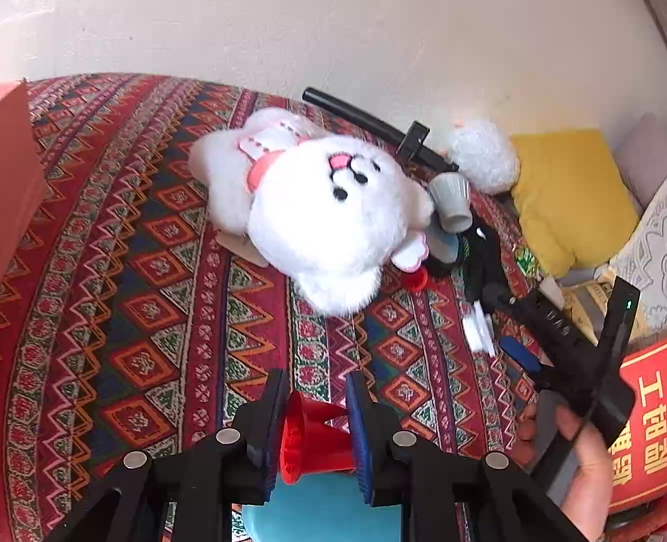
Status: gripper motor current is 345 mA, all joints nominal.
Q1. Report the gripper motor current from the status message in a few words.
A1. 345 mA

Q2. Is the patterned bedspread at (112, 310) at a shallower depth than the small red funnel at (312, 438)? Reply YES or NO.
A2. NO

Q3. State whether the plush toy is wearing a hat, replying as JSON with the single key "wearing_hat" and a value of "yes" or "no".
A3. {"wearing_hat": "no"}

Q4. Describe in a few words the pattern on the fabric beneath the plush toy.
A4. Stripes of diamonds and zigzags

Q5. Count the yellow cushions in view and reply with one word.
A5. One

